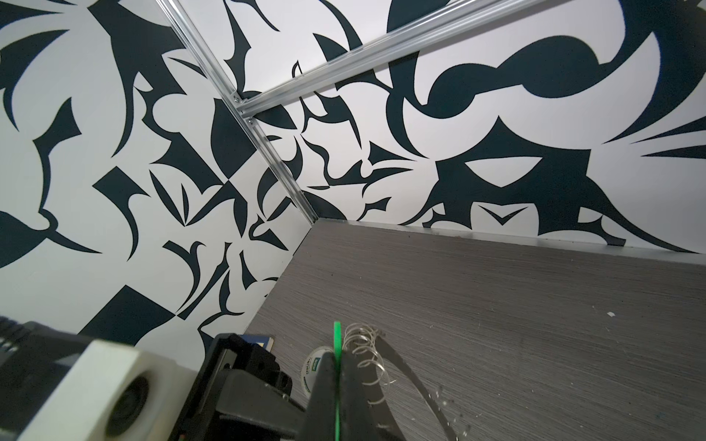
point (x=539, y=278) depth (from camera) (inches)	17.8
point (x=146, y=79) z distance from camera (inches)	21.4
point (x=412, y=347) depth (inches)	18.5
